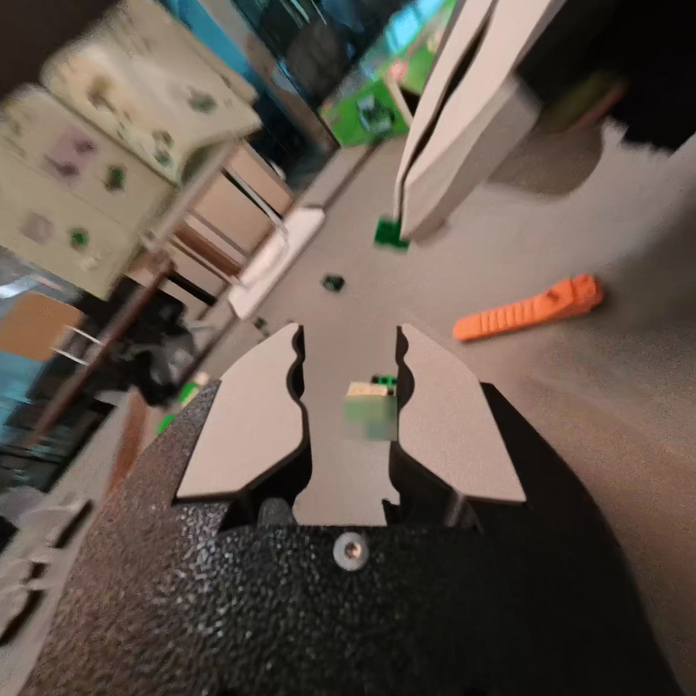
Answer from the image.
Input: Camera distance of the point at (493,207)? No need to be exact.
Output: 9 inches
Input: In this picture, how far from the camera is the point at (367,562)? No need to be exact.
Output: 2 inches
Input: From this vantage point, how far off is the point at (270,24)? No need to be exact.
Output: 143 inches
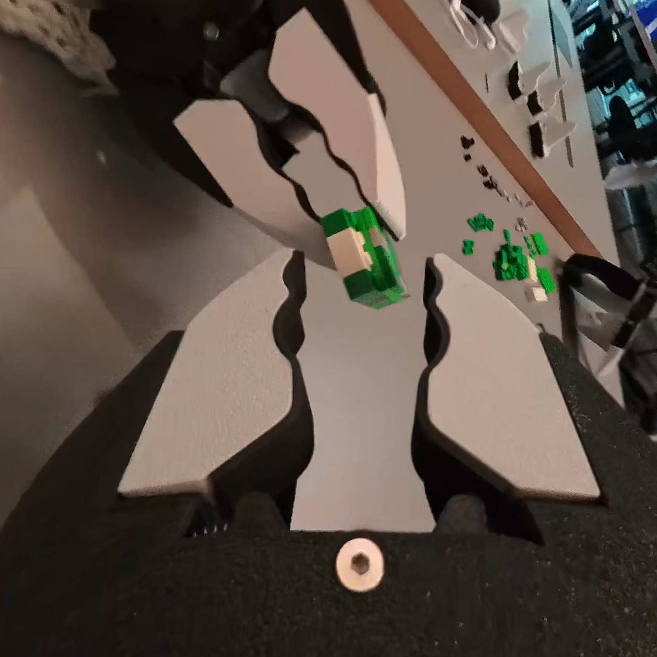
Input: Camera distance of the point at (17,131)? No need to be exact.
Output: 7 inches
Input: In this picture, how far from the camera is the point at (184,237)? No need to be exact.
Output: 9 inches
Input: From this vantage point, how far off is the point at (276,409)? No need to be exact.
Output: 3 inches
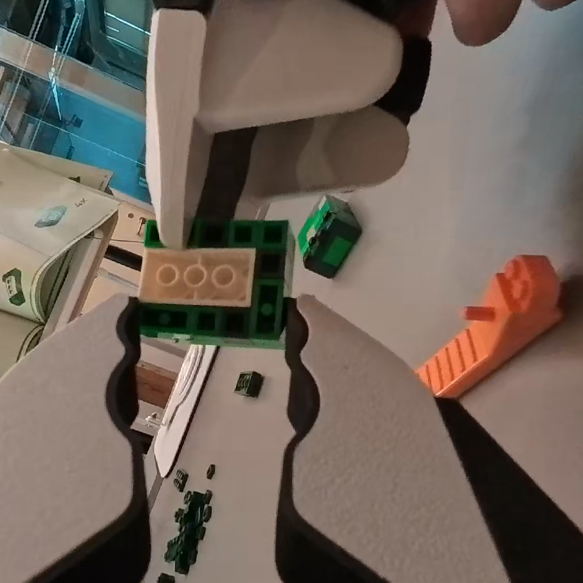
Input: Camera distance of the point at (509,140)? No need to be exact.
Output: 8 inches
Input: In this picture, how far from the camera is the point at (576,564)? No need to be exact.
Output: 3 inches
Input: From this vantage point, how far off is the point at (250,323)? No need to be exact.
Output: 5 inches
